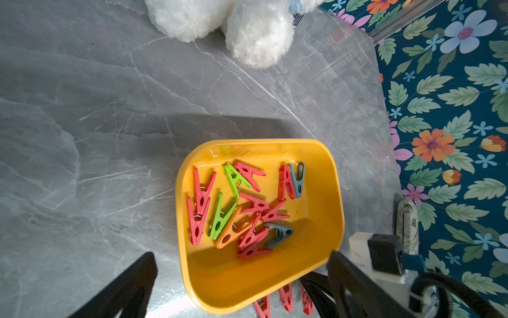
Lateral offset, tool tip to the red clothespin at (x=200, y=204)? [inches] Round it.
Looks like 2 inches left.
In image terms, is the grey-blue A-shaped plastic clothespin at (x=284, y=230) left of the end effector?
No
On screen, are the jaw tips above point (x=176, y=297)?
Yes.
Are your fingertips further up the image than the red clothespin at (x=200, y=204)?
No.
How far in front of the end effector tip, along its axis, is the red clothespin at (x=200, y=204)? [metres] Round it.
Looks like 0.12 metres.
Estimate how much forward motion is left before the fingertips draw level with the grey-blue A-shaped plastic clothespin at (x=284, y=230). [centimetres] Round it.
About 14 centimetres.
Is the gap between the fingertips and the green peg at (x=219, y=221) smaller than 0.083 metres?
No
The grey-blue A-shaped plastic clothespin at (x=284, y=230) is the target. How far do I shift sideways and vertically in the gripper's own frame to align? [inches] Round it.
You'd move 2 inches right and 5 inches down.
